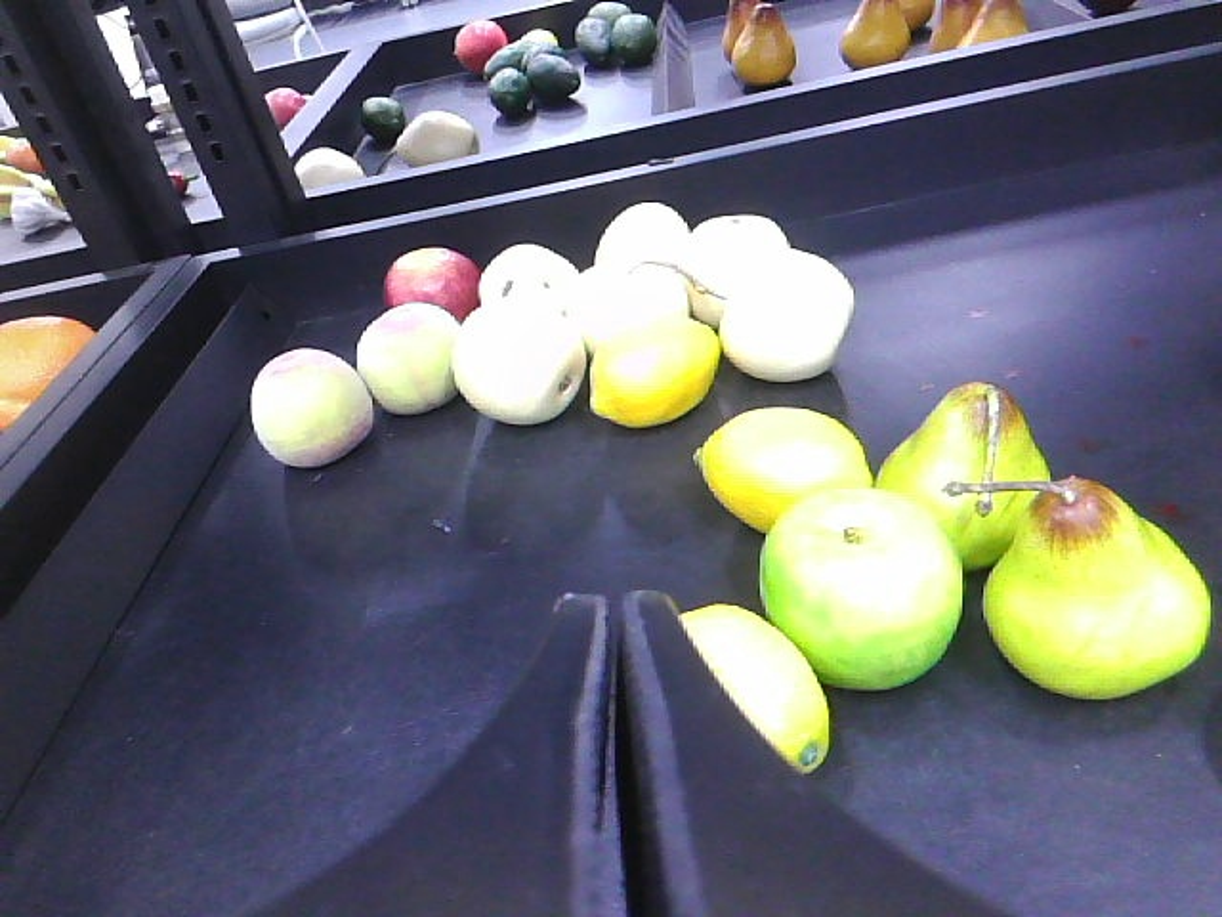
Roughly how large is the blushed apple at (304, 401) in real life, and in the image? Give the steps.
Real span: about 7.7 cm
Edge pixels: (277, 355), (338, 457)
Span in pixels = sqrt((338 - 277)^2 + (457 - 355)^2) = 119 px
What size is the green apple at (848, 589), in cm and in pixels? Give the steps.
Real span: about 7.7 cm
Edge pixels: (760, 589), (961, 589)
Span in pixels = 961 - 760 = 201 px
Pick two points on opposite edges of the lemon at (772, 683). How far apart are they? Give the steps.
Real span: about 7.0 cm
Edge pixels: (711, 606), (825, 751)
Span in pixels = sqrt((825 - 711)^2 + (751 - 606)^2) = 184 px
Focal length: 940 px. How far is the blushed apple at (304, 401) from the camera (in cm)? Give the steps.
Depth = focal length * real span / span in pixels = 940 * 7.7 / 119 = 60.8 cm
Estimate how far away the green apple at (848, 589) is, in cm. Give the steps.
Depth = focal length * real span / span in pixels = 940 * 7.7 / 201 = 36.0 cm
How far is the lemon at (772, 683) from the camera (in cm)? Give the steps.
Depth = focal length * real span / span in pixels = 940 * 7.0 / 184 = 35.8 cm
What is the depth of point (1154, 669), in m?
0.345
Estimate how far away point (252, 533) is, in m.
0.586
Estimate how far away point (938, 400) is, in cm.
55.5
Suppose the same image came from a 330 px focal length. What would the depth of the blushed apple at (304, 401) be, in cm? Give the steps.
Depth = focal length * real span / span in pixels = 330 * 7.7 / 119 = 21.4 cm
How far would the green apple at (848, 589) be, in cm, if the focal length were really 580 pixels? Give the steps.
Depth = focal length * real span / span in pixels = 580 * 7.7 / 201 = 22.2 cm
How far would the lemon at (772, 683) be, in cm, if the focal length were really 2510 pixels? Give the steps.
Depth = focal length * real span / span in pixels = 2510 * 7.0 / 184 = 95.5 cm
